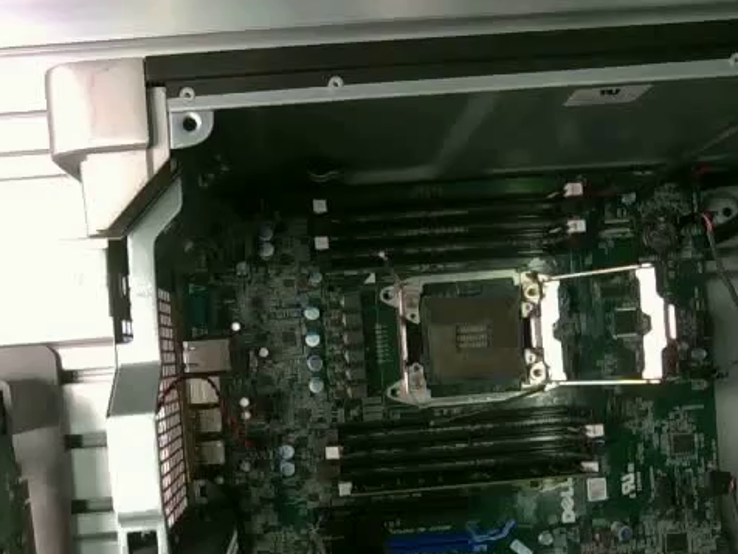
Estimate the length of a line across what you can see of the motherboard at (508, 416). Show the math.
Physical size ≈ 30.2 cm
Edges: (198, 429), (713, 408)
Size in pixels = √((713 − 198)² + (429 − 408)²) = 515 px
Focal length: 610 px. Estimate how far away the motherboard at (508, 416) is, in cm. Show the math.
Depth = focal length × physical size ÷ size in pixels = 610 × 30.2 ÷ 515 = 35.8 cm
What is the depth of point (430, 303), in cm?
35.2
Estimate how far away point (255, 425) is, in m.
0.350
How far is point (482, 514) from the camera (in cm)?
35.6
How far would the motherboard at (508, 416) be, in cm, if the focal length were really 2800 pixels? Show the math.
Depth = focal length × physical size ÷ size in pixels = 2800 × 30.2 ÷ 515 = 164.2 cm
